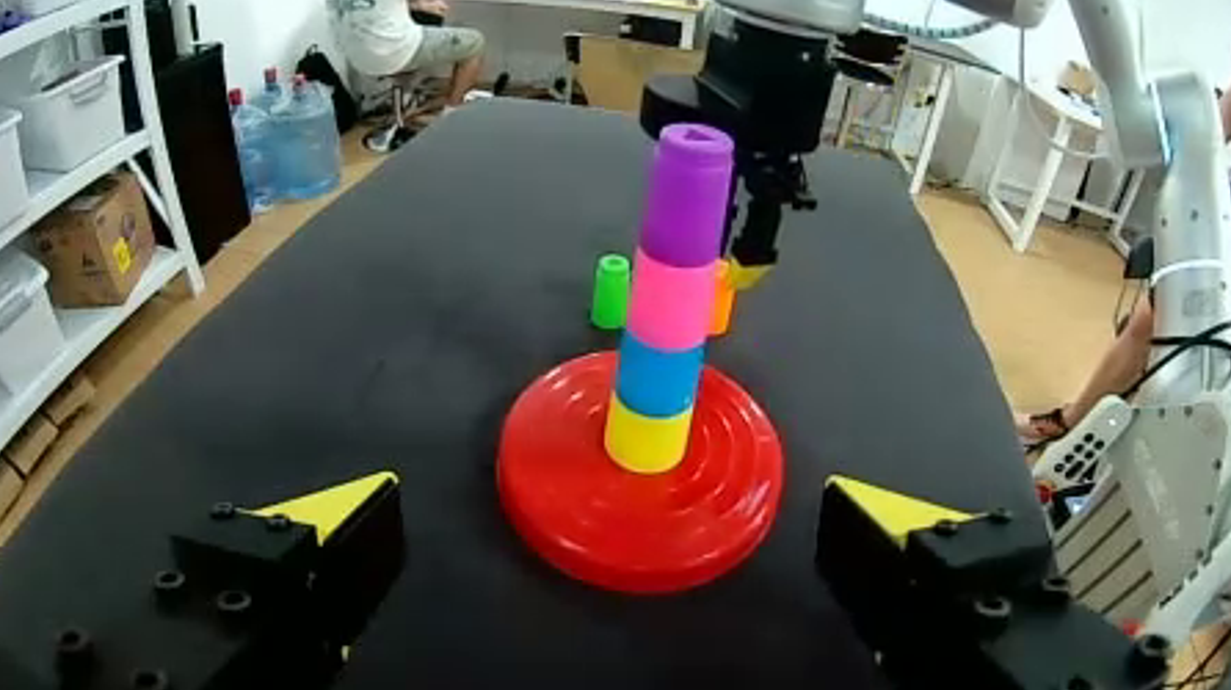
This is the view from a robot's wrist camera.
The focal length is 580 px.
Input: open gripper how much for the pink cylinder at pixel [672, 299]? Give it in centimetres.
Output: Around 3.8 cm, I'd say.
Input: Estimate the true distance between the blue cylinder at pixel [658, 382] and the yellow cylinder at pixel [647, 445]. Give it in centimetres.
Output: About 4.5 cm apart.
